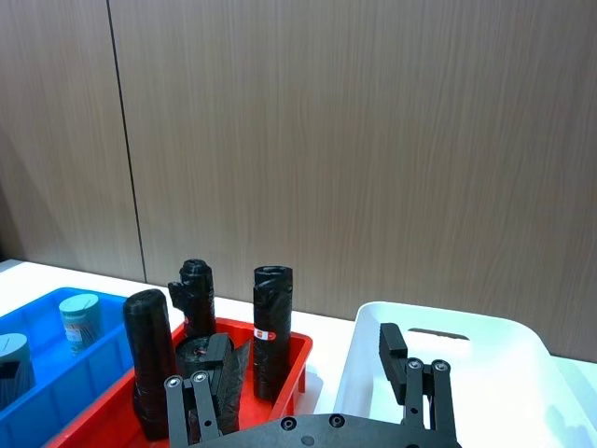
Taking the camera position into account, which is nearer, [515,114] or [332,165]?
[515,114]

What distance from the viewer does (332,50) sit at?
508mm

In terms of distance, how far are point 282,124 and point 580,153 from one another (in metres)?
0.395

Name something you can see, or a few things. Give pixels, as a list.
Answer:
- white box (373, 355)

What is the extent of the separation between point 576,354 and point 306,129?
514mm

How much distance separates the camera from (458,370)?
44.6 cm

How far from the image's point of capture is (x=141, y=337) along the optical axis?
354mm

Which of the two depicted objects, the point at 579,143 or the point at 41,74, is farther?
the point at 41,74

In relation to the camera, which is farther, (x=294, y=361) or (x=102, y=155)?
(x=102, y=155)

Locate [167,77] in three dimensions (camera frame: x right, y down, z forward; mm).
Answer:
(-213, -242, 602)

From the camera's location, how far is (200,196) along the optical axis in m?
0.647

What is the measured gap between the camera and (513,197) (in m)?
0.489

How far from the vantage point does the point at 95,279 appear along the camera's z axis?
0.756m

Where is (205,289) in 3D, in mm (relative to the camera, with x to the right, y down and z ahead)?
(-110, 79, 445)

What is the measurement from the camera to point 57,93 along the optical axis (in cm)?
67.2

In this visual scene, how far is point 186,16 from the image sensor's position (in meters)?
0.562

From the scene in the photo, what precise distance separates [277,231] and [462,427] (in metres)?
0.373

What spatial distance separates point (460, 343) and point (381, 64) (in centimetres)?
37.1
